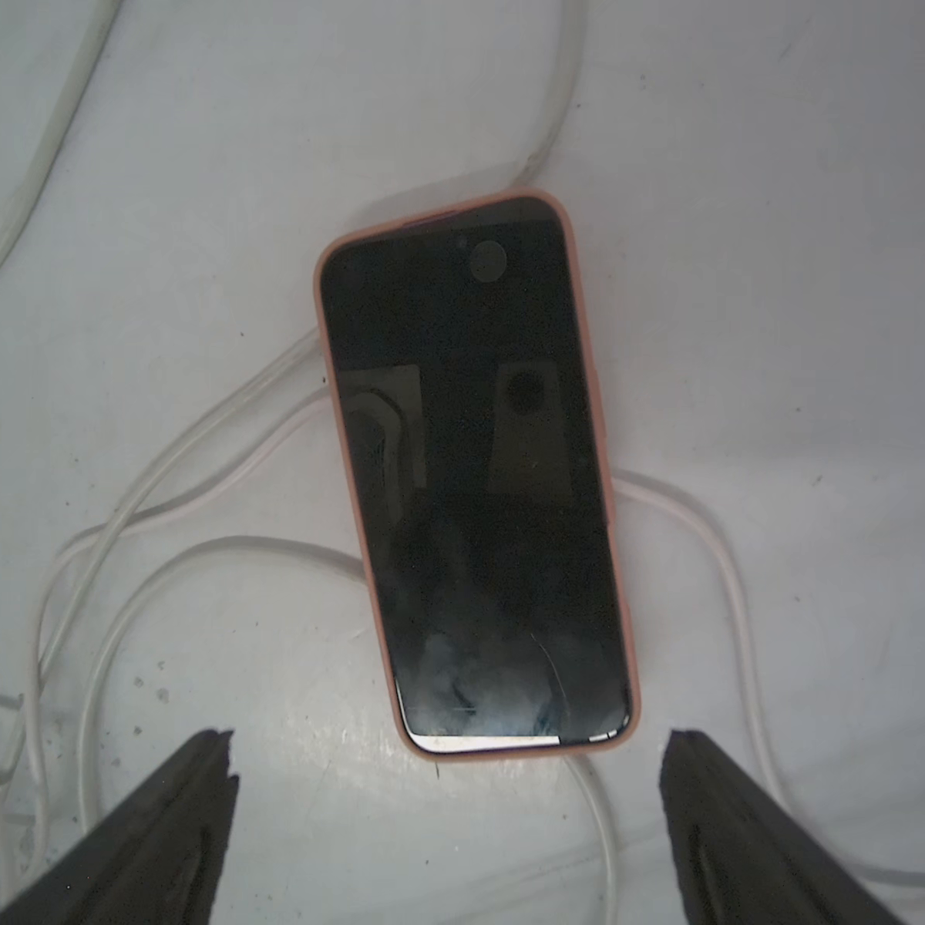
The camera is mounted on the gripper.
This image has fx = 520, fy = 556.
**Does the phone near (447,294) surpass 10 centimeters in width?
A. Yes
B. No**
B

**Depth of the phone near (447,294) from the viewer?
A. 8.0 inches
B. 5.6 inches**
B

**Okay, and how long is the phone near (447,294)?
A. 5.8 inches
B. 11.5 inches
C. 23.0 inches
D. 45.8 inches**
A

